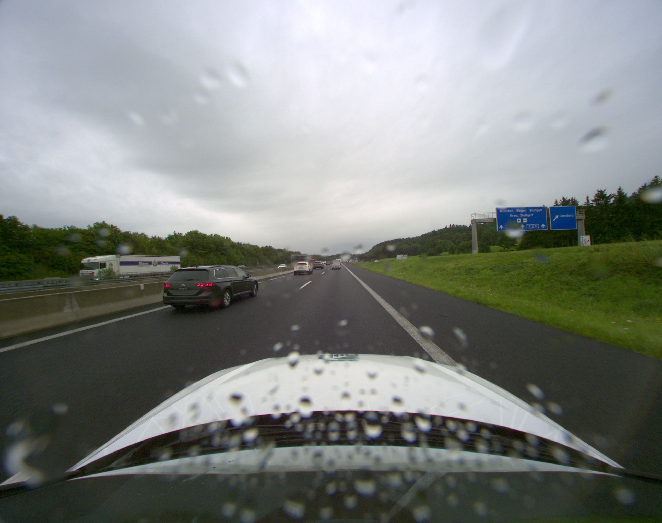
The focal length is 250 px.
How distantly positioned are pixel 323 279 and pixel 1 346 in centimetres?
1683

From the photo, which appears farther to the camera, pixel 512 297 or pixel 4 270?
pixel 4 270

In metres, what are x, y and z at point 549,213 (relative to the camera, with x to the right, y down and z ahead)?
(35.94, -7.69, 41.56)

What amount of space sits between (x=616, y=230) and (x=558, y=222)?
3423cm

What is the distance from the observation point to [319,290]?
1299 cm

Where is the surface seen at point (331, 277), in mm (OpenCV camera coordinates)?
(-380, 1648, 23831)

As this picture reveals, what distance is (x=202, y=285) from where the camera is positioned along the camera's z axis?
7106 millimetres

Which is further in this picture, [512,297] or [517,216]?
[517,216]

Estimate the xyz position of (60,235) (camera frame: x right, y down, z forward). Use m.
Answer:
(-52.24, -4.59, 47.09)

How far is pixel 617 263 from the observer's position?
877cm

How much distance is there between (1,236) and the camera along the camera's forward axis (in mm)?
39677

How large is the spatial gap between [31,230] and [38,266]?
23.4 feet

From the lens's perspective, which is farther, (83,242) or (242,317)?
(83,242)

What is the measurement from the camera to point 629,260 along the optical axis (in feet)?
27.6

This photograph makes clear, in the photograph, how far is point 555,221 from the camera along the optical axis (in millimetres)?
41982

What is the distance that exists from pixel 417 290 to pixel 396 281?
5847mm

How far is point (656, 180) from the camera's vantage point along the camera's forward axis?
55970 millimetres

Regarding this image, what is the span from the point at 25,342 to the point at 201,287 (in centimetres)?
326

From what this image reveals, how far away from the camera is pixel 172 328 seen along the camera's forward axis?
6.47 m

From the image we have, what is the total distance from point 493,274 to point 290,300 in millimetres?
11824

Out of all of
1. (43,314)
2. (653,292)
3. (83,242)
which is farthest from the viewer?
(83,242)

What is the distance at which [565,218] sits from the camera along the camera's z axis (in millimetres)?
42280

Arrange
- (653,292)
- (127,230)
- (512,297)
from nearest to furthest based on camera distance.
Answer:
(653,292) < (512,297) < (127,230)
